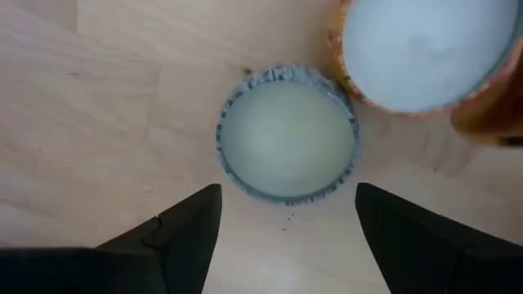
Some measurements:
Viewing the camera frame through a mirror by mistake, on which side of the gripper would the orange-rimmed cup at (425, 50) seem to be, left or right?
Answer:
Left
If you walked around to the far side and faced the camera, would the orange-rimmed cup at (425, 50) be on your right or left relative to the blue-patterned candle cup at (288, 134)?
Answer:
Left
